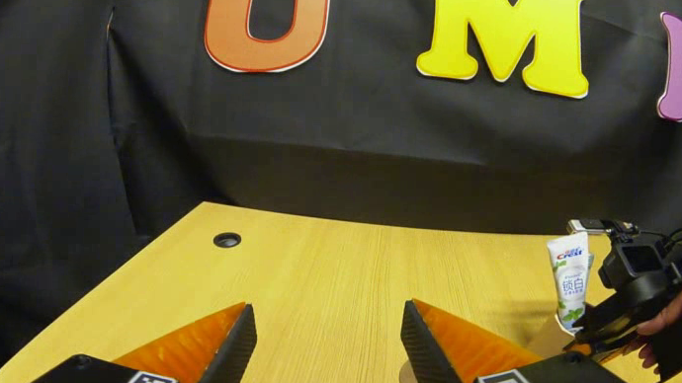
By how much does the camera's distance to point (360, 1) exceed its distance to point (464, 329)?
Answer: 349 mm
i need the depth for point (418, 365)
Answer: 108 mm
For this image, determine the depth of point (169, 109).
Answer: 566 mm
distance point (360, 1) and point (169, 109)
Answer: 445 mm
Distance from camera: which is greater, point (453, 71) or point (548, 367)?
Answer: point (453, 71)
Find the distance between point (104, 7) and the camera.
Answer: 437 mm
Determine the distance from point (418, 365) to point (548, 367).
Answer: 56 mm
